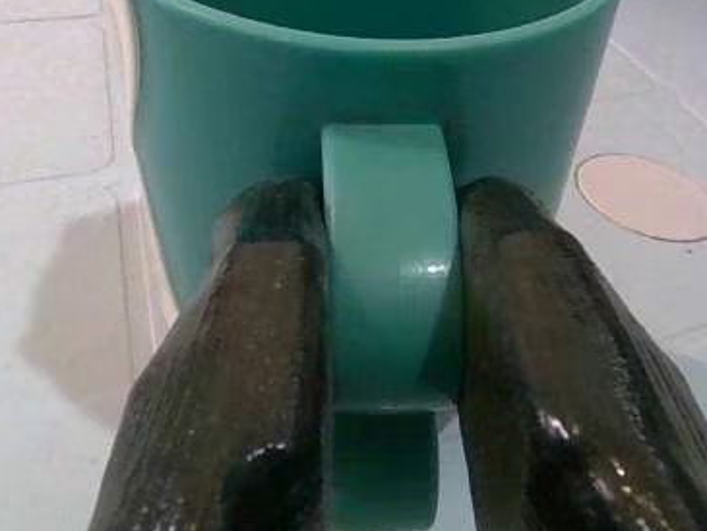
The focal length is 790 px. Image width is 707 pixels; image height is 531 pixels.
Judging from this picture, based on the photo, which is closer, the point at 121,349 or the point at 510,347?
the point at 510,347

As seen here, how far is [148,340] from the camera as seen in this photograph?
17.6cm

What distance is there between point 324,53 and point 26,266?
129mm

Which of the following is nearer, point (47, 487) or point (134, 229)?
point (47, 487)

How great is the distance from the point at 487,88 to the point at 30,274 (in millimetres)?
134

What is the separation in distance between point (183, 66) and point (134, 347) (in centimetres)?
9.0

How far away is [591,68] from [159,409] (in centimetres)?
8.0

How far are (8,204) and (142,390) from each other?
0.158m

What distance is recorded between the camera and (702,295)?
0.698ft

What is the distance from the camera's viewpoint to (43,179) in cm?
21.4

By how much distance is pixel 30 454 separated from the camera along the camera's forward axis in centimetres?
15.2

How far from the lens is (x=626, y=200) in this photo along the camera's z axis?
244mm

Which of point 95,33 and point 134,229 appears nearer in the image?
point 134,229

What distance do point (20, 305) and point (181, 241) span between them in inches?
2.52

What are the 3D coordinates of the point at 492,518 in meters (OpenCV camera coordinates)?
(0.012, 0.022, 0.072)

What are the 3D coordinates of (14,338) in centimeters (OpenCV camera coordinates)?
(-7.3, 1.5, 17.2)

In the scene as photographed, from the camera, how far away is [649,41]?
0.348 m

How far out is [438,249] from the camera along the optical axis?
0.080m

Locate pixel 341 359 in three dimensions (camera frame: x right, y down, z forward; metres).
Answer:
(-0.001, 0.009, 0.080)

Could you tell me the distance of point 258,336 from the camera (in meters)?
0.064

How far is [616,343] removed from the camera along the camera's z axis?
0.065 m

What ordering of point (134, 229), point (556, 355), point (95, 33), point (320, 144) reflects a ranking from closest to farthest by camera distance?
point (556, 355) < point (320, 144) < point (134, 229) < point (95, 33)

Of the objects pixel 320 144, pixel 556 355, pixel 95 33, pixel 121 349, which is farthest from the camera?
pixel 95 33
